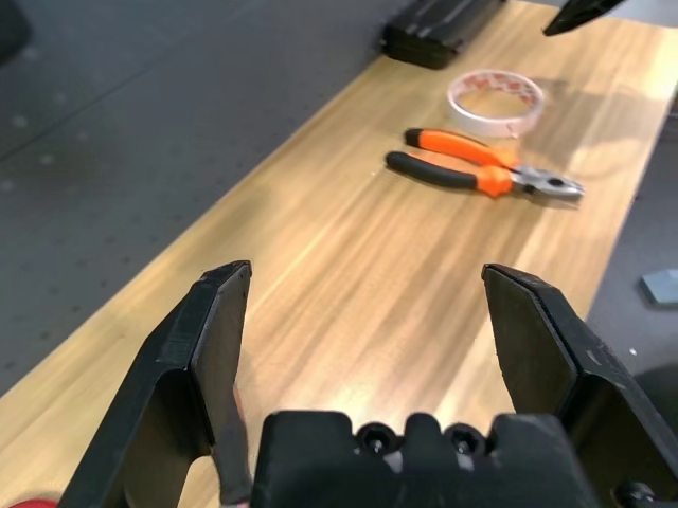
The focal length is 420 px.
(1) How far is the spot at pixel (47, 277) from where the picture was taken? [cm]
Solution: I'd estimate 26.2 cm.
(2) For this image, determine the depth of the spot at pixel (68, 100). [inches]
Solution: About 9.0 in from the camera.
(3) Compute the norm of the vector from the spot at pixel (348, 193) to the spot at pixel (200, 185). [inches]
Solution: roughly 4.7 in
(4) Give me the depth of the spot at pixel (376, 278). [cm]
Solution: Close to 29.9 cm.
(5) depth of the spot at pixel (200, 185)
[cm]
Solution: Roughly 33.6 cm.
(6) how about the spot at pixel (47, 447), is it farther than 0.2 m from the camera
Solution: yes
